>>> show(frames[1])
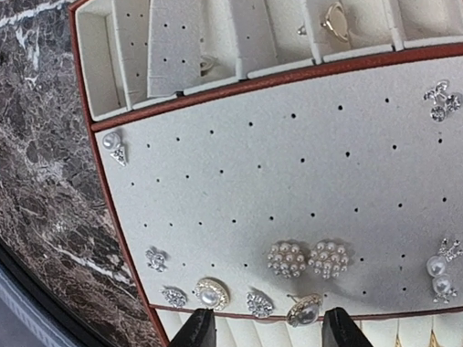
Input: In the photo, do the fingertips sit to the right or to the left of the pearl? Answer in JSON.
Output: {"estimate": "left"}
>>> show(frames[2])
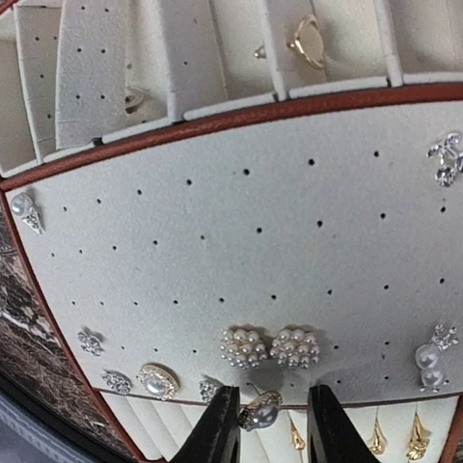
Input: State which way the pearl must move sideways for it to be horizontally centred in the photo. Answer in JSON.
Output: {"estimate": "left"}
